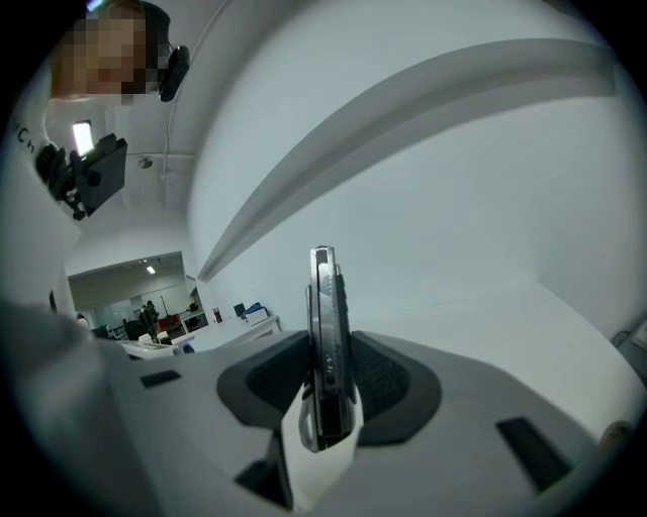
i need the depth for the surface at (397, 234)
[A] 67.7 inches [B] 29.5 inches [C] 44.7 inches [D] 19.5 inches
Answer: D
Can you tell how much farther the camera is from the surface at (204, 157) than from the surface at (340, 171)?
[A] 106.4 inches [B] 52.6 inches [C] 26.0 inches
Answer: C
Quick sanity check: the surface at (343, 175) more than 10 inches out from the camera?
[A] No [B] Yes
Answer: B
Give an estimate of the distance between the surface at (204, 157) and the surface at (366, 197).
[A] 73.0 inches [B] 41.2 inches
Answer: A
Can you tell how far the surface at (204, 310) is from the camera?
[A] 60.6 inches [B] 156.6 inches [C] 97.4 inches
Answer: C
